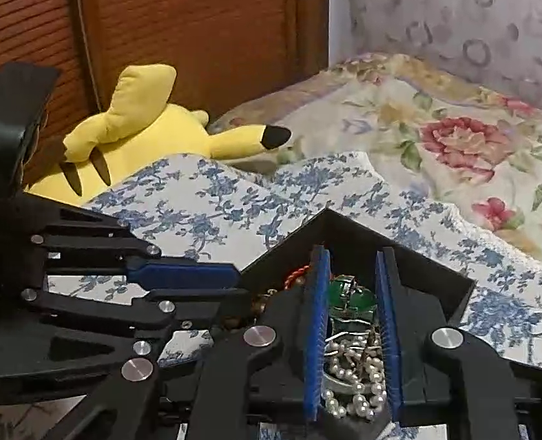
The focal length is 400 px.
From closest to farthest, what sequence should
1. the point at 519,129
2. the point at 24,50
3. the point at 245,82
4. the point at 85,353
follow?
the point at 85,353, the point at 24,50, the point at 519,129, the point at 245,82

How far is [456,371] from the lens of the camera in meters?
0.07

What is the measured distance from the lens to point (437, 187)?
825 millimetres

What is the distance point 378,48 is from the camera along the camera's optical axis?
205.4cm

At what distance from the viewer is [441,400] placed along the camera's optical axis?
0.07m

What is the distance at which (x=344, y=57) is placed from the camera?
7.344 feet

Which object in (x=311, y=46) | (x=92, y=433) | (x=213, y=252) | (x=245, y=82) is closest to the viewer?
(x=92, y=433)

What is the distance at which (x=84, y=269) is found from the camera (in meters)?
0.19

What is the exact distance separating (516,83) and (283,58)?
122.0 centimetres

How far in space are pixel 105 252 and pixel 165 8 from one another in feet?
2.90

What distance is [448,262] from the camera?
63.9 cm

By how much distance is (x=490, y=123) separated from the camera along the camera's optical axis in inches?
39.90

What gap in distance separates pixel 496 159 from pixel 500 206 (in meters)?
0.20

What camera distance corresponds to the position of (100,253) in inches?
7.52

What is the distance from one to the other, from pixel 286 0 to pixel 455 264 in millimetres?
998

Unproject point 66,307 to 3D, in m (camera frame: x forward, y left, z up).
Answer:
(0.144, 0.084, -0.037)

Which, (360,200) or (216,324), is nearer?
(216,324)

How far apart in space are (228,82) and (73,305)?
1098mm

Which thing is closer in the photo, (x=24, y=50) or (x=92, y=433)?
(x=92, y=433)

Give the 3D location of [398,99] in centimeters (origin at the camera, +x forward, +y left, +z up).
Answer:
(113.4, -38.5, 36.7)

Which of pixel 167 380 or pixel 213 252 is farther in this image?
pixel 213 252

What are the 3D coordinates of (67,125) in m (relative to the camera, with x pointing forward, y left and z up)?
(0.863, 0.507, 0.206)

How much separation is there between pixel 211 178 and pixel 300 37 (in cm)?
106.1
